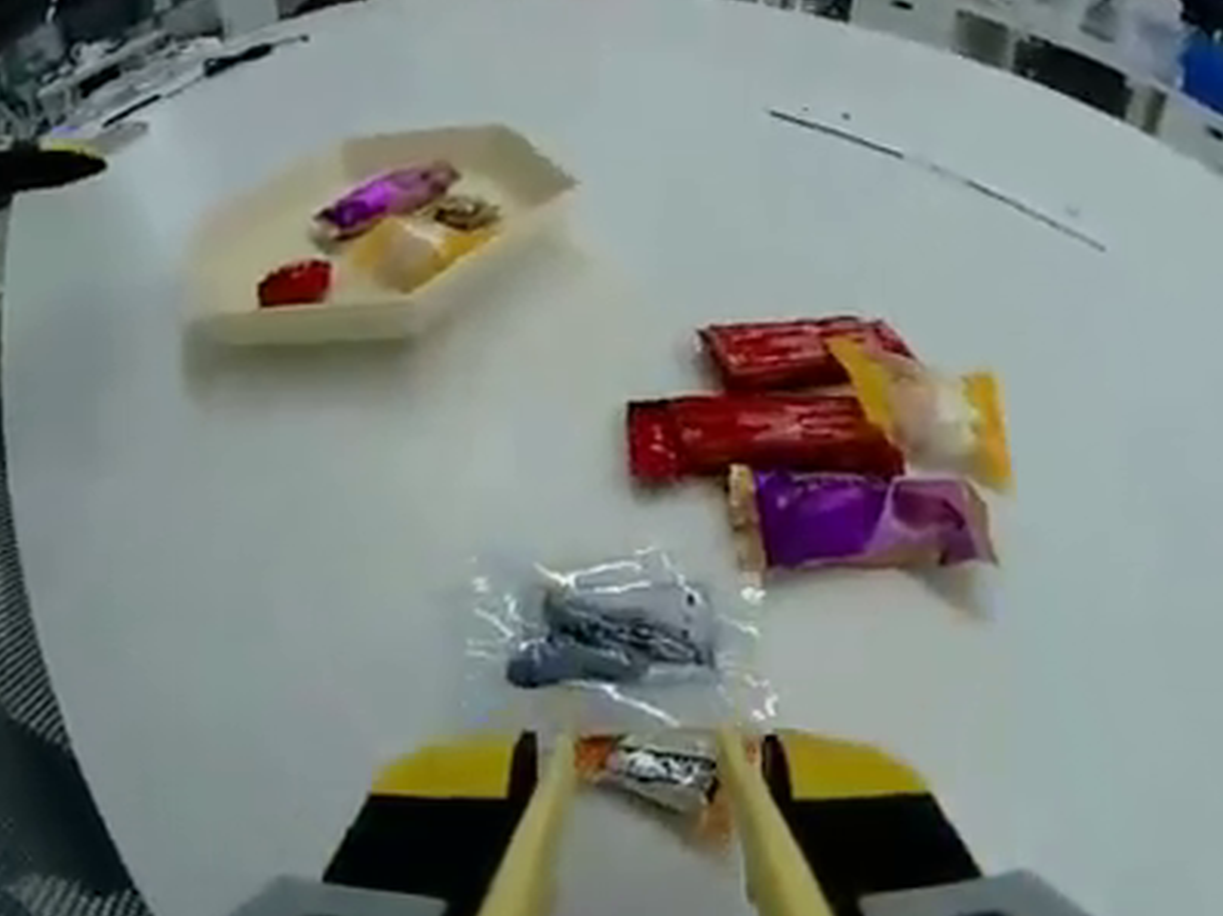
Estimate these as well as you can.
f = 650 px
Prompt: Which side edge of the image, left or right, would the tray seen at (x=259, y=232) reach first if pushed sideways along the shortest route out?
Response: left

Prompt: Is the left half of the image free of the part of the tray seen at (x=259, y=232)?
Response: no

